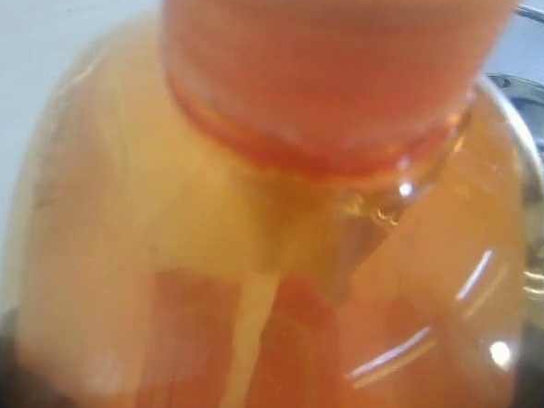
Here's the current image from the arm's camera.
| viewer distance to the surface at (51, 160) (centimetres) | 29 |
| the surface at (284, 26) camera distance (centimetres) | 34 |
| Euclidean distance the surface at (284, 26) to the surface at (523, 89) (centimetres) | 17 |
